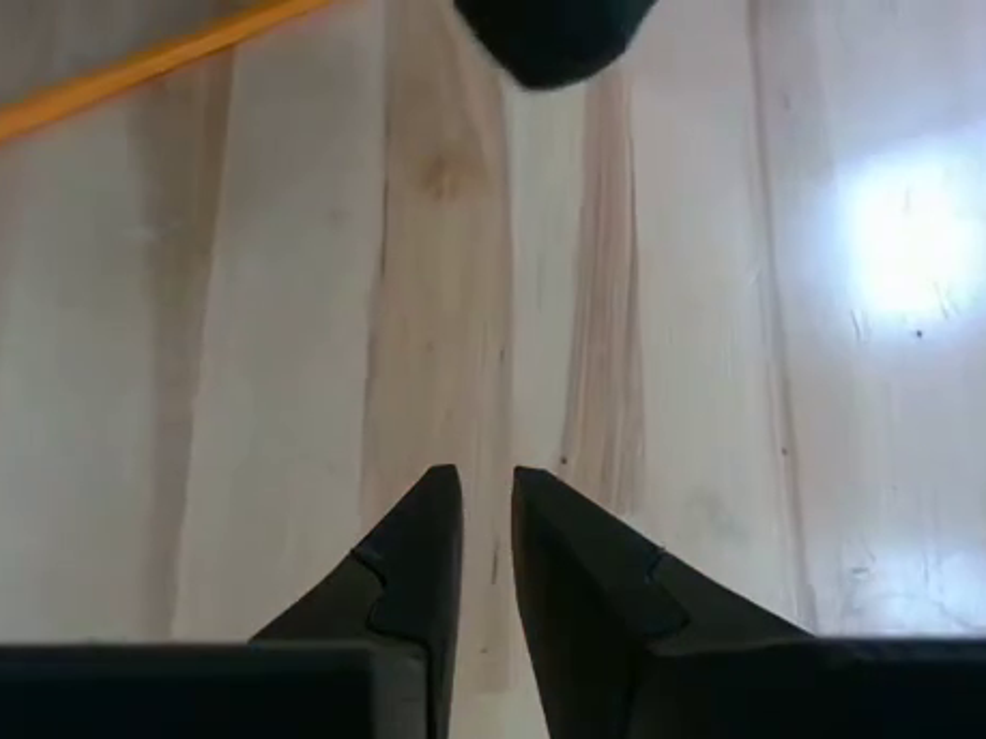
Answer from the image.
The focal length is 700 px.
Input: whats the distance gripper tips -> the pencil at pixel (71, 87)
I need it in m.
Output: 0.16
